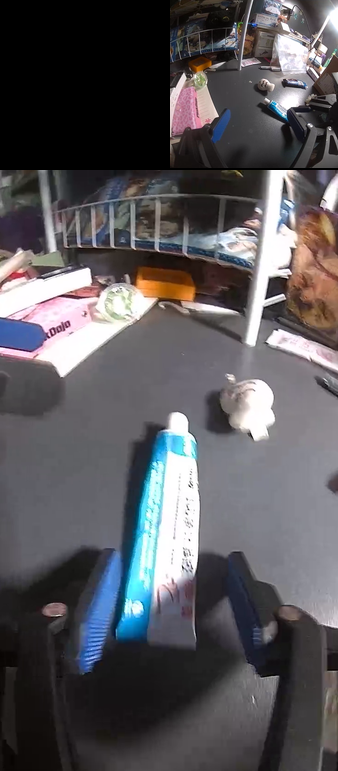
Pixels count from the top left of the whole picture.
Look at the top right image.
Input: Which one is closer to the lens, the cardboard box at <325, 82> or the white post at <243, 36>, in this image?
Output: the white post
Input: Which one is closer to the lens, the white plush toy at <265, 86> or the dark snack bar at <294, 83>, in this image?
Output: the white plush toy
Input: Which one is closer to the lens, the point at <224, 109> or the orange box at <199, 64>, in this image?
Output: the point at <224, 109>
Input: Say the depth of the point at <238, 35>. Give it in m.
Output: ~0.261 metres
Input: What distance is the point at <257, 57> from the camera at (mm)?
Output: ~364 millimetres
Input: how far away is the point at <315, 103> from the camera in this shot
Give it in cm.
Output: ~14.9 centimetres
